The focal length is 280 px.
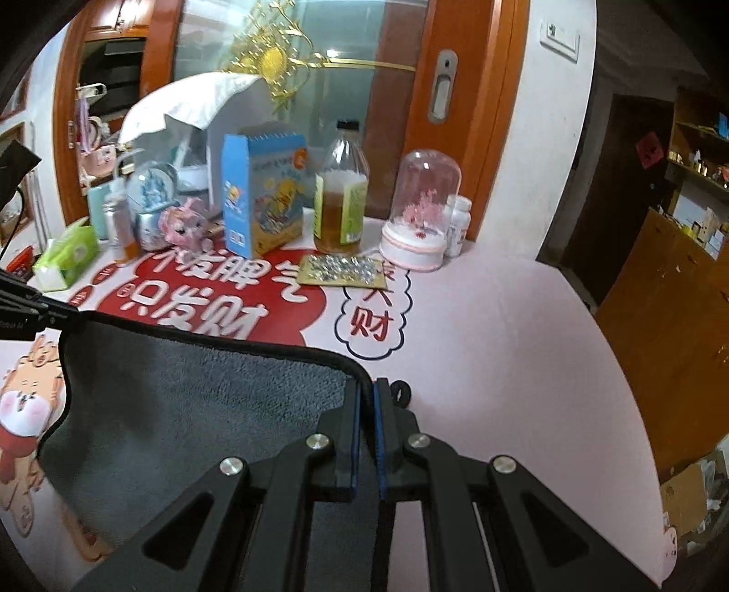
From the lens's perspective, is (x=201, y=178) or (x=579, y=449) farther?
(x=201, y=178)

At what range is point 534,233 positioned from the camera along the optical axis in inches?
20.06

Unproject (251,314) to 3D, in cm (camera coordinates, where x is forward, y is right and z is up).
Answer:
(29.2, -12.7, -0.2)

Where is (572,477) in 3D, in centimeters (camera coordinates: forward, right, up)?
(17.6, 19.8, -15.7)

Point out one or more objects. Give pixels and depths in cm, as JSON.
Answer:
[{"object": "towel", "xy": [205, 410], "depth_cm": 13.7}]

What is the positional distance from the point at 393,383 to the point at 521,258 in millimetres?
450

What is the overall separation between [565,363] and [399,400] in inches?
9.59

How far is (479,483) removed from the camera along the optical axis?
0.200 feet

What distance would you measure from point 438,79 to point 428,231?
0.32m

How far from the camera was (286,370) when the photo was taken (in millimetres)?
149

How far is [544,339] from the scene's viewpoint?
32.8cm

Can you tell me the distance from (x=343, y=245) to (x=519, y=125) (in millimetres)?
414

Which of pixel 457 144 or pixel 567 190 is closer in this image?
pixel 457 144

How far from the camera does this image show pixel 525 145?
15.77 inches

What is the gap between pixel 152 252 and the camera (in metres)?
0.37

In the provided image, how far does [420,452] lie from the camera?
2.79 inches

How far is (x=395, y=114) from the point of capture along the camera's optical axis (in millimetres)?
444

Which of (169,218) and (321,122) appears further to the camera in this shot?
(321,122)
